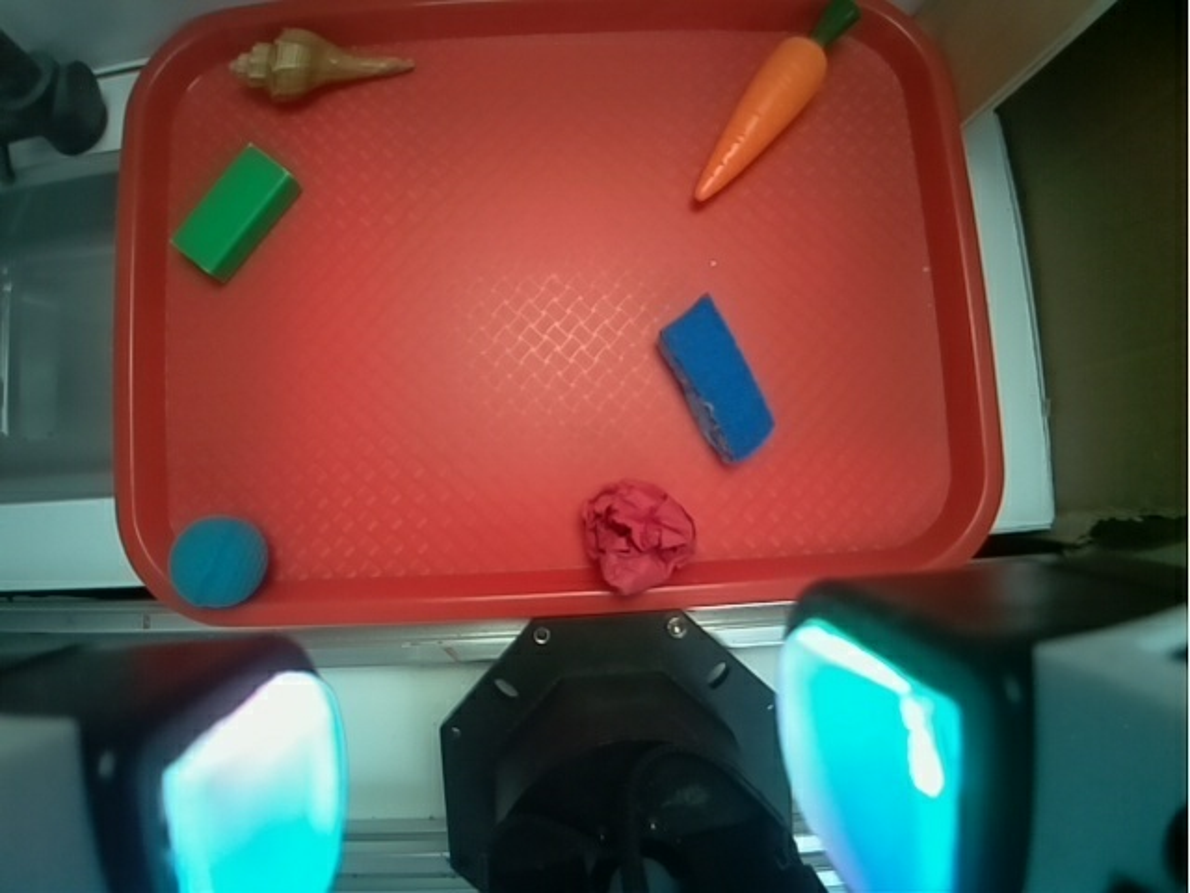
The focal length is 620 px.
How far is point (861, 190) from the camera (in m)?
0.301
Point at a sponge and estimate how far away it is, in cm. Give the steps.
Position in the image: (716, 374)
Endpoints: (681, 314), (753, 453)
Size in pixels = sqrt((753 - 681)**2 + (453 - 314)**2) = 157 px
Physical size ~ 7.2 cm
Distance = focal length * physical size / size in pixels = 620 * 7.2 / 157 = 28.4 cm
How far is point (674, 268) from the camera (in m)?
0.297
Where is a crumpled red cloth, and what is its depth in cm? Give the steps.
Position in the image: (636, 538)
Endpoints: (595, 497), (672, 574)
Size in pixels = sqrt((672 - 595)**2 + (574 - 497)**2) = 109 px
Physical size ~ 4.7 cm
Distance = focal length * physical size / size in pixels = 620 * 4.7 / 109 = 26.7 cm
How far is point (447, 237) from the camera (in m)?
0.298
